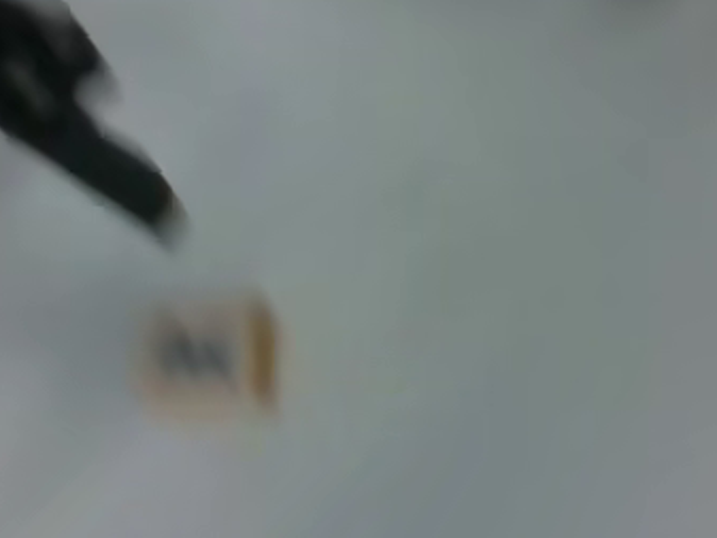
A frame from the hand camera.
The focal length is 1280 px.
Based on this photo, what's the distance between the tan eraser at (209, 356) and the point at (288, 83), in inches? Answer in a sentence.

That's roughly 2.9 in.

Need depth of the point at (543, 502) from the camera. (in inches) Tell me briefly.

10.8 in from the camera.

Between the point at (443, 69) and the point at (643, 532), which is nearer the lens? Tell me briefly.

Going with the point at (643, 532).

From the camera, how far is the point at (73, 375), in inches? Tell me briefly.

Somewhere near 13.0 in.

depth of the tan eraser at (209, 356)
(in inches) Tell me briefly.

Close to 12.4 in.

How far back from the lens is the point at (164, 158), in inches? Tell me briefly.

13.4 in or so.

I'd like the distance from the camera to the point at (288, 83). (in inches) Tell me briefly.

Looks like 13.0 in.

